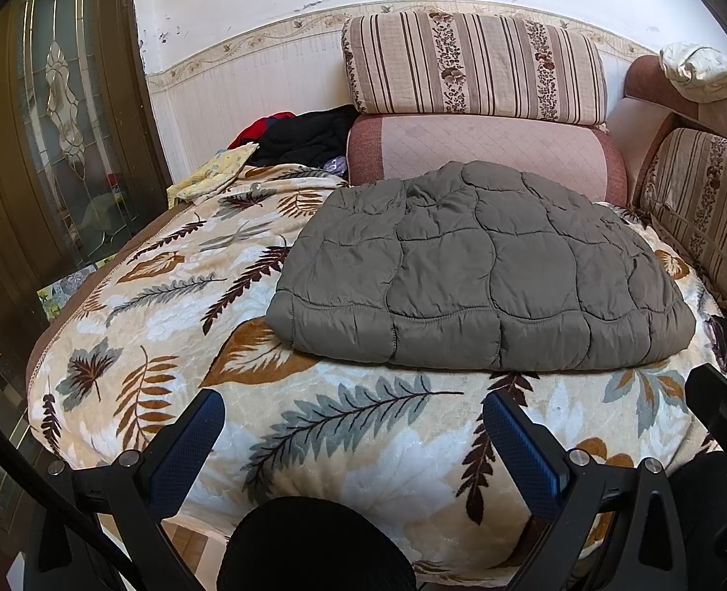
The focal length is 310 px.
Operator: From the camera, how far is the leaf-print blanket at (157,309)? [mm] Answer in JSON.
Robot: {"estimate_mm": 416}
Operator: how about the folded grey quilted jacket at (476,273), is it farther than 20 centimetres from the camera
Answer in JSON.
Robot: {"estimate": true}
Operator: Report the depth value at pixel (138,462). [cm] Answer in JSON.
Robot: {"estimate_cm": 5.8}
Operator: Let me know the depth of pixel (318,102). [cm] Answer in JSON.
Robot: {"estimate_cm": 90.2}
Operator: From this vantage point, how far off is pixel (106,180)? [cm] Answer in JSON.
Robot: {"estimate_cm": 79.2}
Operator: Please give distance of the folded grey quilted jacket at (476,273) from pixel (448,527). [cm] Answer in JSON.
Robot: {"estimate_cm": 22.2}
